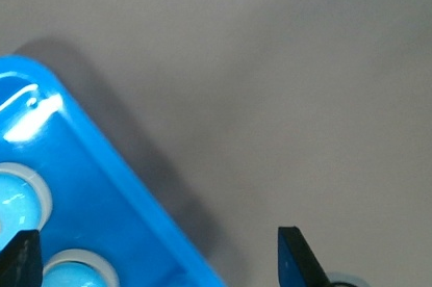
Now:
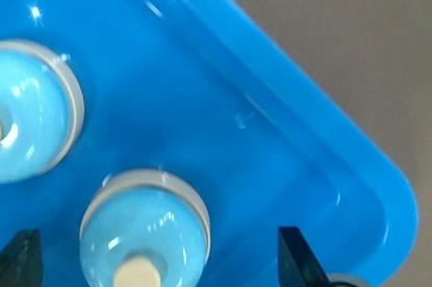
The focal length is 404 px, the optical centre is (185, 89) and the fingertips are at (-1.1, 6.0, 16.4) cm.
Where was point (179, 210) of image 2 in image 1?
[95, 280]
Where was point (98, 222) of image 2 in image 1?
[49, 279]
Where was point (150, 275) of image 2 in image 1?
out of view
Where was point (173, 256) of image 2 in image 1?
out of view
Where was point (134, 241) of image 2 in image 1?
out of view
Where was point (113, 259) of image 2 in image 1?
out of view
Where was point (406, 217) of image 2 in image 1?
out of view
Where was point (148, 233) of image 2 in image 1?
out of view
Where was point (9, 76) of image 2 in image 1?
[6, 194]
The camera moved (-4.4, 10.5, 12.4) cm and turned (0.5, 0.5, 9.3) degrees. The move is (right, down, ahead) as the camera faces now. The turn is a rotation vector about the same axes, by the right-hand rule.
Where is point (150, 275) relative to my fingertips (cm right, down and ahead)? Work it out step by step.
Same point in image 1: out of view, so can't triangulate
Depth by eye ~ 16.4 cm
Right of the camera = (x - centre x) * depth / focal length = (150 - 185) * 16.4 / 404 = -1.4 cm
Down from the camera = (y - centre y) * depth / focal length = (275 - 89) * 16.4 / 404 = 7.6 cm
Offset = (right, down, depth) - fingertips = (-1.4, 7.6, 16.4) - (-1.1, 6.0, 16.4) = (-0.3, 1.6, 0.0) cm
Between the fingers? maybe
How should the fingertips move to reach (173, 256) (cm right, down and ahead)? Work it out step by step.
Same point in image 1: out of view, so can't triangulate
Depth by eye ~ 16.9 cm
Right of the camera = (x - centre x) * depth / focal length = (173 - 185) * 16.9 / 404 = -0.5 cm
Down from the camera = (y - centre y) * depth / focal length = (256 - 89) * 16.9 / 404 = 7.0 cm
Offset = (right, down, depth) - fingertips = (-0.5, 7.0, 16.9) - (-1.1, 6.0, 16.4) = (0.6, 1.0, 0.5) cm
Between the fingers? maybe
